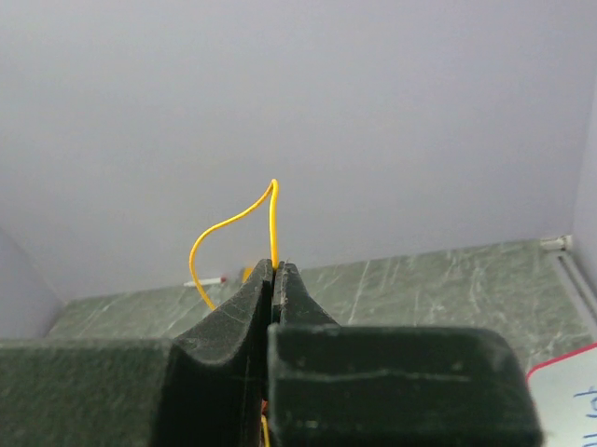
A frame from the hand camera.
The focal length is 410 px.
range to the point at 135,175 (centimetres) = 79
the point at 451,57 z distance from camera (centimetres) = 60
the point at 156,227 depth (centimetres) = 87
